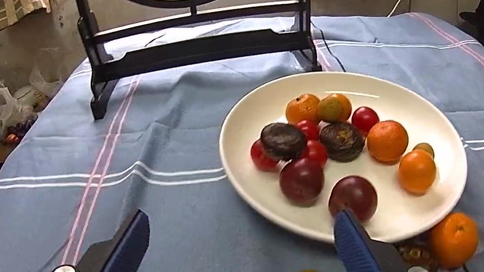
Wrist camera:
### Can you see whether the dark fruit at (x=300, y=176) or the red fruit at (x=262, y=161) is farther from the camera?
The red fruit.

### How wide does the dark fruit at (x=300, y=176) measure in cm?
3.7 centimeters.

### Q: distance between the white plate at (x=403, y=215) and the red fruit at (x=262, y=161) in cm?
13.9 centimeters.

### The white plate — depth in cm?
22.9 centimeters.

